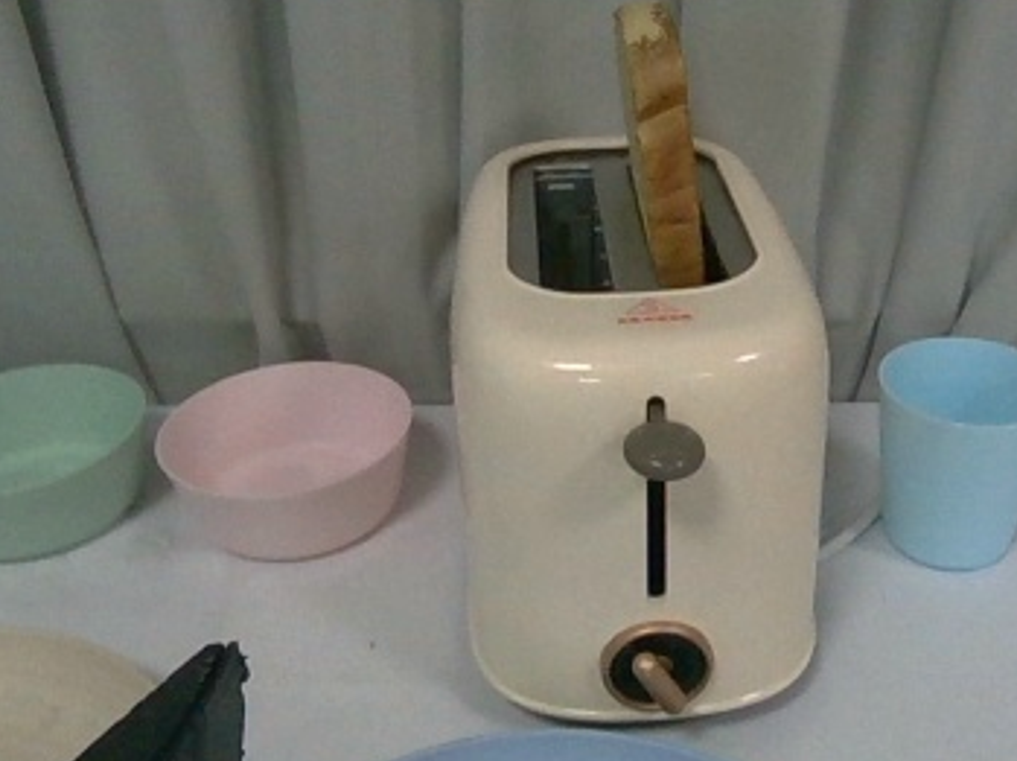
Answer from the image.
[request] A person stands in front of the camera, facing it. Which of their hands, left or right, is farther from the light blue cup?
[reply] right
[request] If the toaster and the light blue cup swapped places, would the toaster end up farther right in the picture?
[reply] yes
